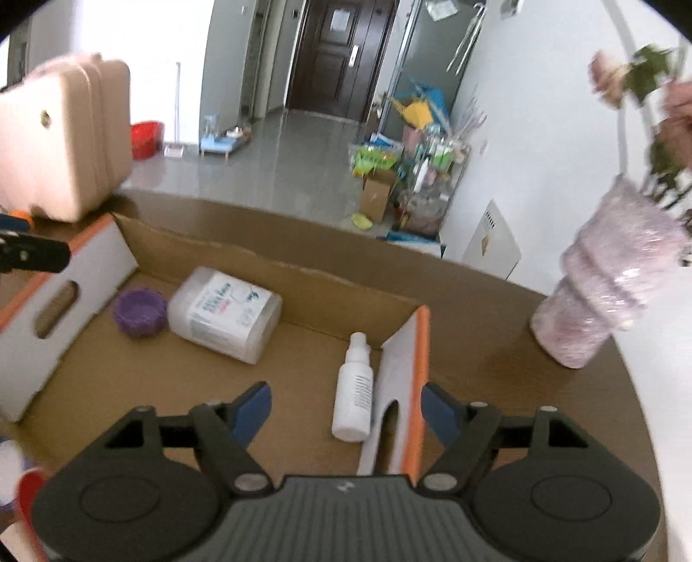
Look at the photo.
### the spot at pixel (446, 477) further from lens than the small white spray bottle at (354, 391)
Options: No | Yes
No

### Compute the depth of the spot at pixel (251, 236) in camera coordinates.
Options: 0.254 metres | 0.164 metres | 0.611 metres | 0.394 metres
0.394 metres

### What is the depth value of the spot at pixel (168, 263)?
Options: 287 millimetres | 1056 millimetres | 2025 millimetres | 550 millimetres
287 millimetres

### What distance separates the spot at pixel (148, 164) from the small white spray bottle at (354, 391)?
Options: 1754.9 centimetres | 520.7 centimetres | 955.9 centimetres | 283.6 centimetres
283.6 centimetres

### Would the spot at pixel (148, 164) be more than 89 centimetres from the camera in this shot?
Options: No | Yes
Yes

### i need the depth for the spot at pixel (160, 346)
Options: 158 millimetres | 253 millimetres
253 millimetres

